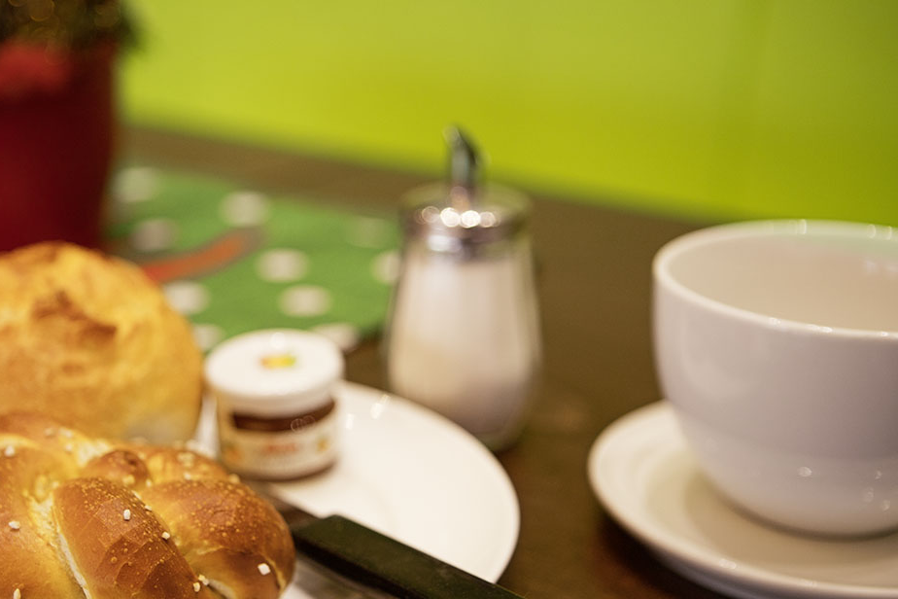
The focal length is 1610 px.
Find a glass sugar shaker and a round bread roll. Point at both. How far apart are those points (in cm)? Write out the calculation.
Glass sugar shaker: at (466, 302), depth ~ 56.1 cm
Round bread roll: at (92, 542), depth ~ 41.8 cm
Offset across the image ~ 13.1 cm
Depth offset = 56.1 - 41.8 = 14.3 cm
Total distance = sqrt(offset across the image**2 + depth offset**2) = sqrt(13.1**2 + 14.3**2) = 19.4 cm
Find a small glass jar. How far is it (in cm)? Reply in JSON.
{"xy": [276, 403], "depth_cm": 52.7}
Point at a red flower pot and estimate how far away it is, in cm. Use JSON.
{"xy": [4, 145], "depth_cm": 70.6}
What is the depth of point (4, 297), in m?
0.52
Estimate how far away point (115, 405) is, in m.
0.51
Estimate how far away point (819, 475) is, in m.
0.46
